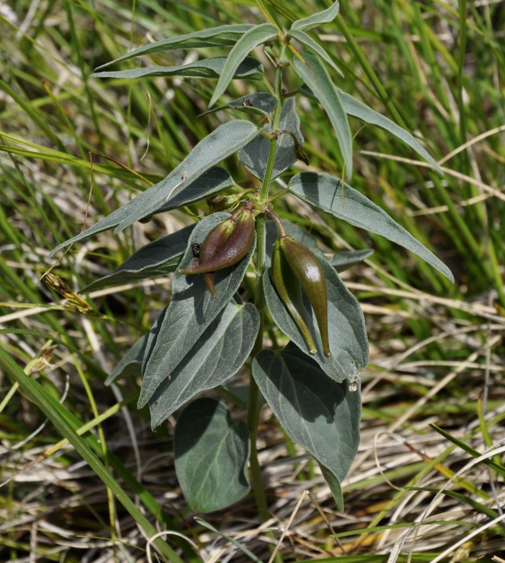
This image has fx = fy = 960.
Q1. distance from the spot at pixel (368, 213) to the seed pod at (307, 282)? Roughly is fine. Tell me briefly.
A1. Roughly 4 centimetres in a straight line.

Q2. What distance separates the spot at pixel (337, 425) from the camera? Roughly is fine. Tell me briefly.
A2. About 42 centimetres from the camera.

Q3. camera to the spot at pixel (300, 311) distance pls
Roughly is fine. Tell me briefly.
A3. It's about 39 centimetres away.

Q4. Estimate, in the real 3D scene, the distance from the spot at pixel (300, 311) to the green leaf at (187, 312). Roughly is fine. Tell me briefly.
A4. About 5 centimetres.

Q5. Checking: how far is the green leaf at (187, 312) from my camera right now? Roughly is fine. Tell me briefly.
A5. Close to 38 centimetres.

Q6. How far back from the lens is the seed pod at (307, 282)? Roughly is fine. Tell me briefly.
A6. 37 centimetres from the camera.

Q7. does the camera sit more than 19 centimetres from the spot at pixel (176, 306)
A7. yes

